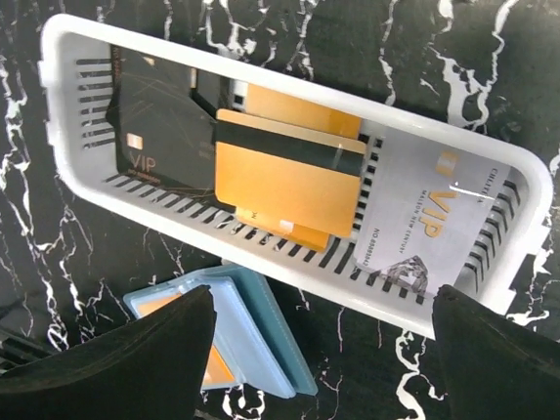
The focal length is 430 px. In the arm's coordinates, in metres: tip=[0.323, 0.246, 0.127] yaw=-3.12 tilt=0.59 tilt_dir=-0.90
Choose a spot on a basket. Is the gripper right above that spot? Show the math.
Basket: pixel (75, 65)
Going straight down, the gripper lands at: (384, 211)
Offset right in the picture ≈ -0.184 m
Offset up in the picture ≈ 0.071 m
Picture right, in the arm's axes = (cos(yaw), sin(yaw)) = (cos(-3.12), sin(-3.12)) = (-1.000, -0.022)
Picture up, in the arm's axes = (-sin(yaw), cos(yaw)) = (0.022, -1.000)
Move = offset right * picture right + offset up * picture up = -0.184 * (-1.000, -0.022) + 0.071 * (0.022, -1.000) = (0.186, -0.067) m
New position = tip + move = (0.323, 0.246) + (0.186, -0.067) = (0.509, 0.179) m
Length of the move = sqrt(0.186^2 + (-0.067)^2) = 0.198 m
Lined up (within 0.02 m)? 0.198 >= 0.02, so no
